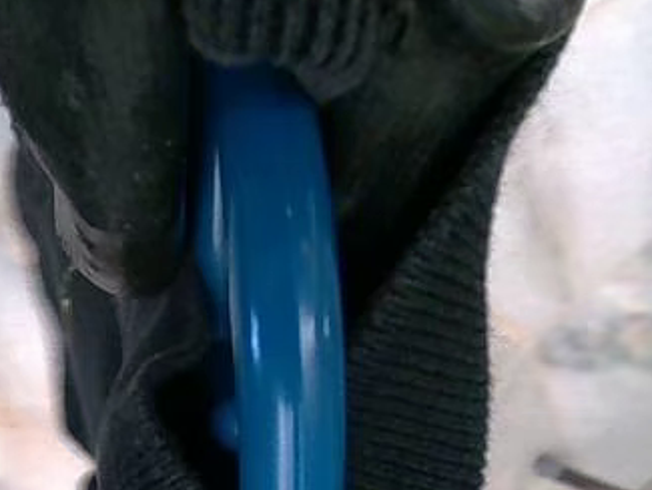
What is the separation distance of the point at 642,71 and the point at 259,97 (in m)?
0.882

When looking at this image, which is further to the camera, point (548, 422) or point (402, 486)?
point (548, 422)

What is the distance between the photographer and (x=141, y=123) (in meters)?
0.069

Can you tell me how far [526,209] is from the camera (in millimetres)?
890

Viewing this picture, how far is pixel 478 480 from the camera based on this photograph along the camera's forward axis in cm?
9.2

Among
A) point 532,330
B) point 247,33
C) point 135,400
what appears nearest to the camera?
point 247,33

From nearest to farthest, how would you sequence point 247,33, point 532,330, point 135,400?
point 247,33 < point 135,400 < point 532,330

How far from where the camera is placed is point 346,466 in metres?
0.085

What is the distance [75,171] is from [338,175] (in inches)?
0.96

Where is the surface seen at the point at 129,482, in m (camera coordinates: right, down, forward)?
(-0.021, 0.026, 0.083)

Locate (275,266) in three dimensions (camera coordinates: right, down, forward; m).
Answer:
(-0.004, 0.002, 0.071)

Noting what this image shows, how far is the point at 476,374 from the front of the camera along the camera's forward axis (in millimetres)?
89

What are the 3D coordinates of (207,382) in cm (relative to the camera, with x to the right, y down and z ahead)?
(-1.2, 1.4, 8.3)

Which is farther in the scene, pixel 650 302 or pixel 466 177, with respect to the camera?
pixel 650 302

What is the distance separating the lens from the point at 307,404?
0.074 metres

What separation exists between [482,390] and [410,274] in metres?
0.018

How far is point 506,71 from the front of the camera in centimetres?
7.4

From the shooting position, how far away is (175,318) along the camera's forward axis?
0.273 ft

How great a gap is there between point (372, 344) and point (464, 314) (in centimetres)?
1.0

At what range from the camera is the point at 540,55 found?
2.94 inches

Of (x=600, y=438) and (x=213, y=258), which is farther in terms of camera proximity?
(x=600, y=438)
